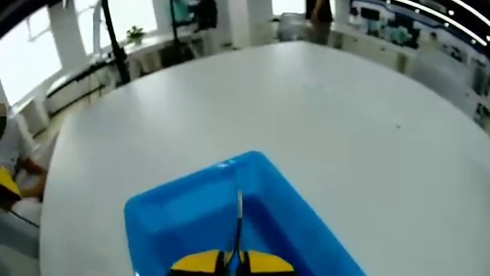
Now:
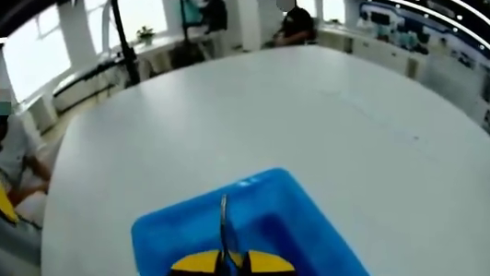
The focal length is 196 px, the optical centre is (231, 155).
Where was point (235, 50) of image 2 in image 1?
[224, 48]
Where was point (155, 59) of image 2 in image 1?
[145, 59]
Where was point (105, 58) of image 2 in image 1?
[96, 59]
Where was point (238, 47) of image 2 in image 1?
[227, 45]
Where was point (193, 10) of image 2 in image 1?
[183, 9]
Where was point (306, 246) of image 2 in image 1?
[283, 223]
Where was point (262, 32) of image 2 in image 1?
[251, 30]
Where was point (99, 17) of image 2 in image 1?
[89, 17]
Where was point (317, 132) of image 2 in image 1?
[298, 122]
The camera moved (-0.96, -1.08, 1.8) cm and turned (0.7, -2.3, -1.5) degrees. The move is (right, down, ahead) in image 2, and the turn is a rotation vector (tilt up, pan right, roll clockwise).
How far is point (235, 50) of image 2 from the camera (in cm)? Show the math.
Match in image 1: (224, 48)
Lens distortion: too large to triangulate
Depth by eye ≈ 398.3 cm
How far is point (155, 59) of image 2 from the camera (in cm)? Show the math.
Match in image 1: (145, 59)
Lens distortion: too large to triangulate
Depth by eye ≈ 226.0 cm
